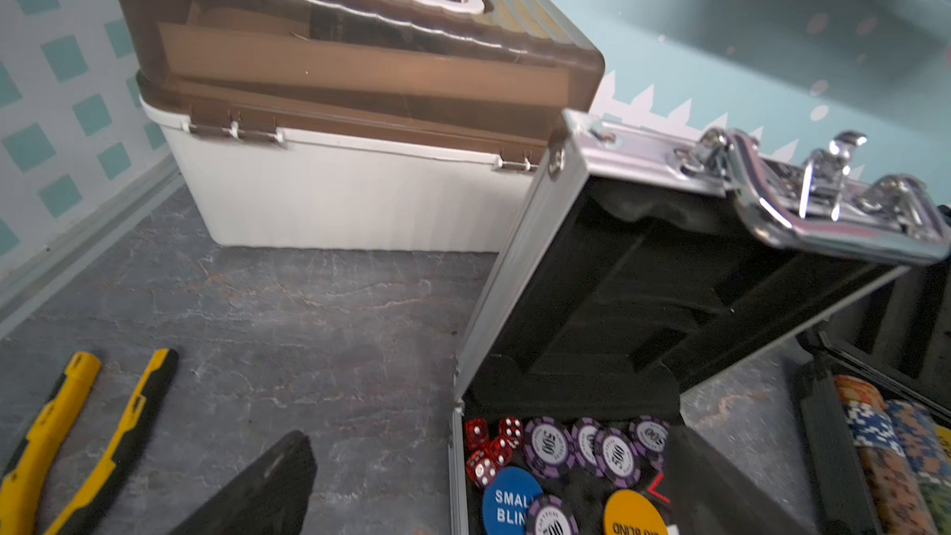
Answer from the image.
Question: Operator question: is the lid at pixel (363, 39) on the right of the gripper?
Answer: No.

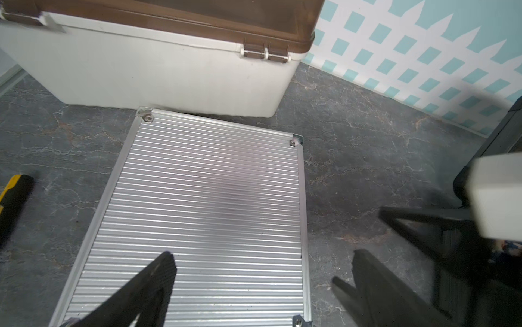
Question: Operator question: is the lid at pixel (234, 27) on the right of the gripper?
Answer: No.

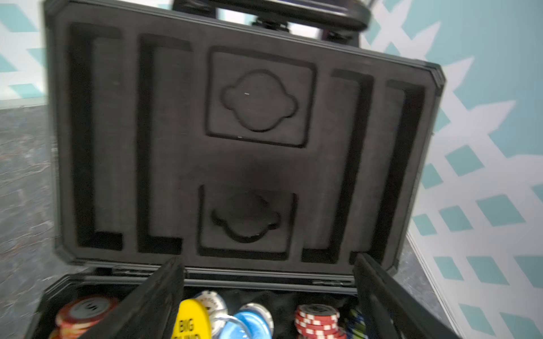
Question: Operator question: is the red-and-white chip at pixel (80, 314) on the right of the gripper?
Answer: No.

